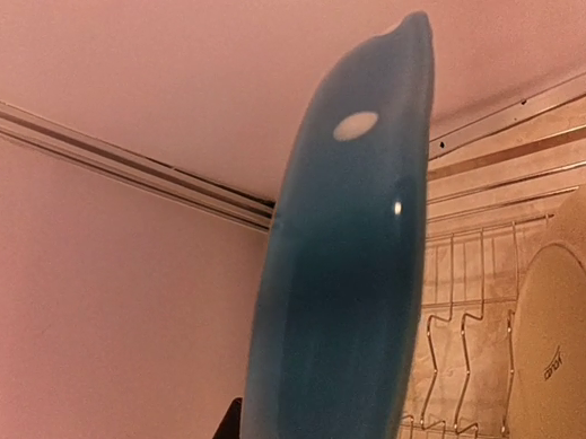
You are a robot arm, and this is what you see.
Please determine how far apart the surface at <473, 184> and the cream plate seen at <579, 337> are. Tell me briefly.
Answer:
24.0cm
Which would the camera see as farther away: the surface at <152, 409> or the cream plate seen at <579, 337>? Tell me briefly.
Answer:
The surface at <152, 409> is further away.
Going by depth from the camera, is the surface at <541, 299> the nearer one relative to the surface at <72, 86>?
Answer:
Yes.
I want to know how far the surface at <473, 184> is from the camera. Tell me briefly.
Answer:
Somewhere near 35.8cm.
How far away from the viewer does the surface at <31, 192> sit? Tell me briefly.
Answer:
40.5cm from the camera.
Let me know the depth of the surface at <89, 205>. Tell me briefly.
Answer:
Roughly 45.5cm.
